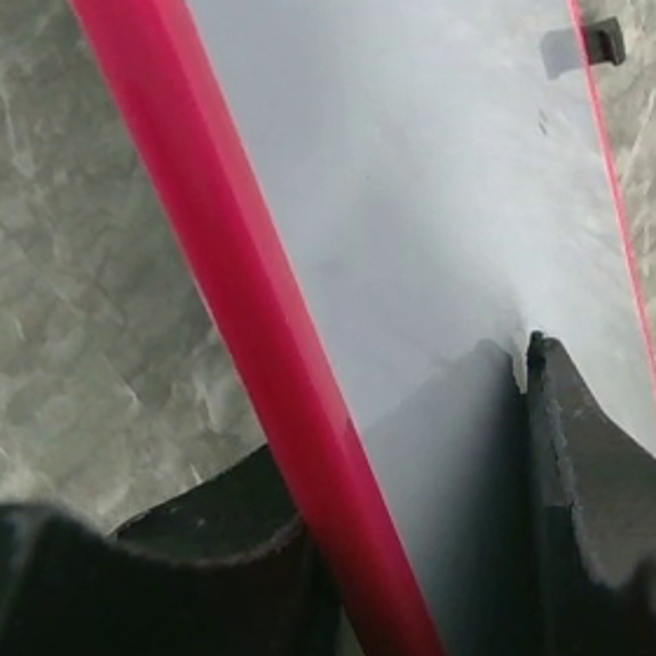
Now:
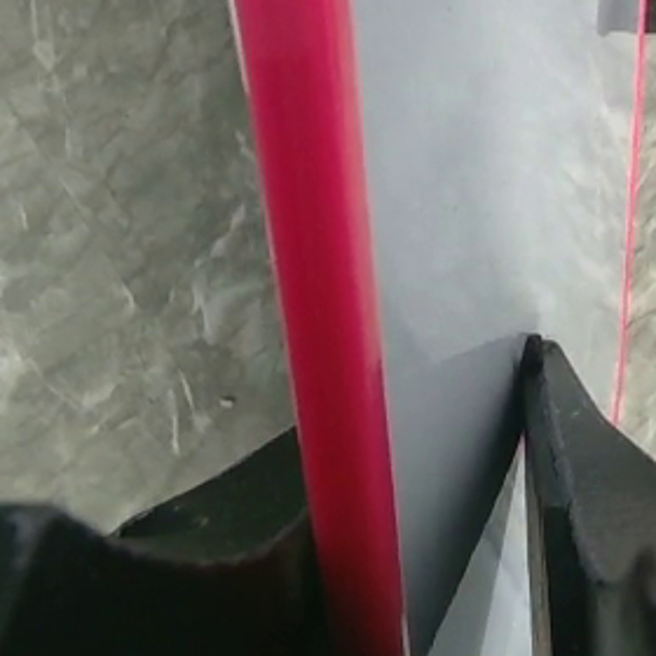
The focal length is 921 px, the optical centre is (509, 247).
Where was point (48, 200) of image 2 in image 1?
[41, 307]
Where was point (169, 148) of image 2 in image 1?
[155, 241]
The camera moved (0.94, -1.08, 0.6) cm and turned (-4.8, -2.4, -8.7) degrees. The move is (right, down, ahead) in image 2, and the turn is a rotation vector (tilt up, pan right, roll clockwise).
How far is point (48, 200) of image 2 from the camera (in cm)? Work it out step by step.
In image 1: (41, 307)
Lens distortion: small
Without the rotation = (41, 307) rotated by (4.8, 2.4, 8.7) degrees = (90, 162)
Shift in x = 90 - 48 = 42 px
Pixels from centre = 90 - 509 = -419 px
Depth = (focal length · move right - pixels from centre · move ahead) / shift = (921 · 0.94 - (-419) · 0.6) / 42 = (865.74 - (-251.4)) / 42 = 1117.14 / 42 = 26.6 cm
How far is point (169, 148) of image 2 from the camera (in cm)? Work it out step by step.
In image 1: (155, 241)
Lens distortion: small
Without the rotation = (155, 241) rotated by (4.8, 2.4, 8.7) degrees = (207, 114)
Shift in x = 207 - 169 = 38 px
Pixels from centre = 207 - 509 = -302 px
Depth = (focal length · move right - pixels from centre · move ahead) / shift = (921 · 0.94 - (-302) · 0.6) / 38 = (865.74 - (-181.2)) / 38 = 1046.94 / 38 = 27.6 cm
